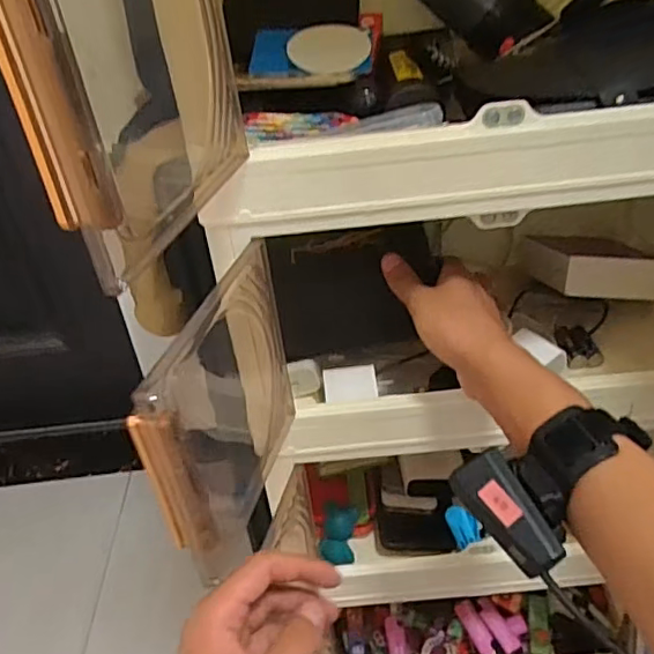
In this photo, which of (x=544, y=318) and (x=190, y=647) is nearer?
(x=190, y=647)

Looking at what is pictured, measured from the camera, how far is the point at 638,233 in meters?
0.614

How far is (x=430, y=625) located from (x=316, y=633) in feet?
1.491

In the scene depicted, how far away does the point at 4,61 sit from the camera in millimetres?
213

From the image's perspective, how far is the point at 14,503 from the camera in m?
1.150

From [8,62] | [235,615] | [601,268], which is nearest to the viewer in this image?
[8,62]

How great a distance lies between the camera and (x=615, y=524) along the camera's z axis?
0.316m

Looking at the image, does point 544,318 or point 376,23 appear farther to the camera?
point 544,318

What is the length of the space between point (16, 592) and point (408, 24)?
1.057 meters

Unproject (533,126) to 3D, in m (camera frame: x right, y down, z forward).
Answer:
(0.120, -0.117, 0.374)

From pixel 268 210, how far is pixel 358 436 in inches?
7.90

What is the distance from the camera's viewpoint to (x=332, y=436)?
502mm

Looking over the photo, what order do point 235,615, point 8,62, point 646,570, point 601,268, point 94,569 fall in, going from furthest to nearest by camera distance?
point 94,569, point 601,268, point 235,615, point 646,570, point 8,62

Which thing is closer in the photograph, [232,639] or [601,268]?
[232,639]

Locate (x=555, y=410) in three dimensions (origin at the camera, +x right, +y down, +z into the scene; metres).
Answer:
(0.129, 0.047, 0.364)

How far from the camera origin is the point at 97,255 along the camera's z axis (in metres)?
0.246

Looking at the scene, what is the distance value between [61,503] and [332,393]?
0.846 metres

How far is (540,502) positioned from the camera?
1.160 ft

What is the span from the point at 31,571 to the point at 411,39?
103.3 centimetres

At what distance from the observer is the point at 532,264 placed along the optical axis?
630mm

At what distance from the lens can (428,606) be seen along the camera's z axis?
76.2 cm

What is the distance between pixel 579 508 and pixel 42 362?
1467mm

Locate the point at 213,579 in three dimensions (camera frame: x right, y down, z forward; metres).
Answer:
(-0.064, 0.143, 0.364)
